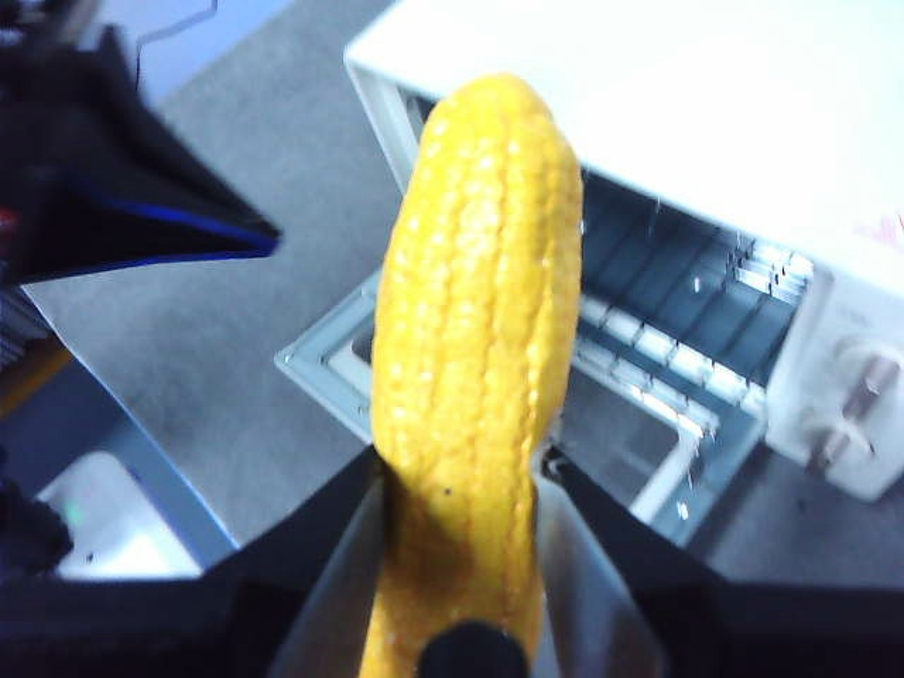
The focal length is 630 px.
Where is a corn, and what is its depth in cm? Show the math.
Position in the image: (475, 367)
Edge pixels: (373, 368), (565, 391)
Span in the image = sqrt((565 - 373)^2 + (391 - 368)^2) = 193 px
True span: about 3.6 cm
Depth = focal length * true span / span in the image = 630 * 3.6 / 193 = 11.8 cm
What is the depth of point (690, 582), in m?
0.080
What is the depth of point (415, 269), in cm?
11.1
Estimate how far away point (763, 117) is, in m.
0.292
